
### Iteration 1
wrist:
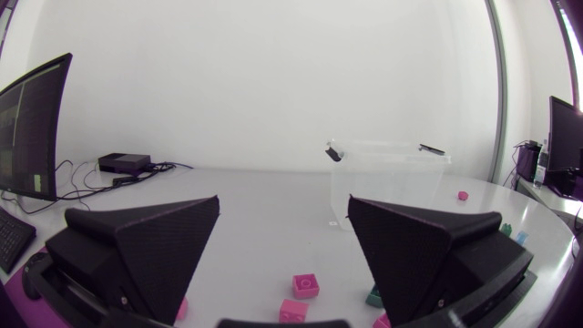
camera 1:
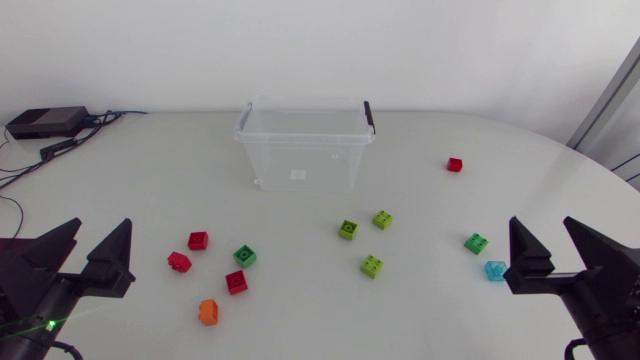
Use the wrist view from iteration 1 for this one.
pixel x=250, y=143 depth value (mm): 792

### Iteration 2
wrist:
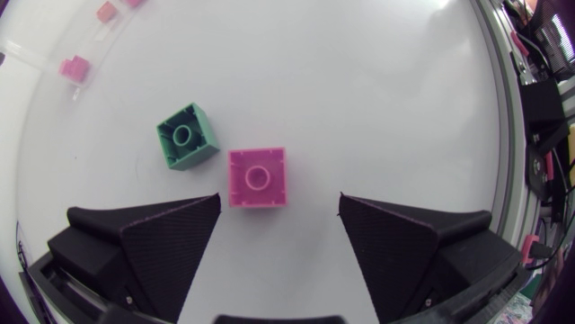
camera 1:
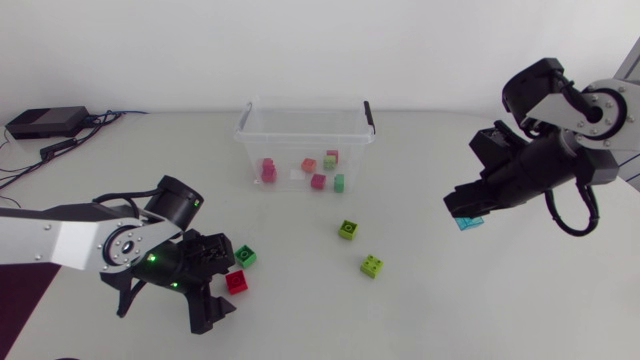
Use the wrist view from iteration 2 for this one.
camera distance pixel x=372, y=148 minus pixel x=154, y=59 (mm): -30
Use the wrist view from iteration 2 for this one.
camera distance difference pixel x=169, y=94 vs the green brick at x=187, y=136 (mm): 23
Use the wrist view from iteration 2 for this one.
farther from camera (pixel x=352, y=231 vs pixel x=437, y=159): pixel x=437, y=159
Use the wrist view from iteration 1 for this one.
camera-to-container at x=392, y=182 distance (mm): 371
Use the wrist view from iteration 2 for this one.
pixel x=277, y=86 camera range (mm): 140
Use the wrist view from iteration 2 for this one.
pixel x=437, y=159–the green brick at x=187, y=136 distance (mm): 182
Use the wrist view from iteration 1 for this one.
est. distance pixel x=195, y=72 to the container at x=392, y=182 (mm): 765
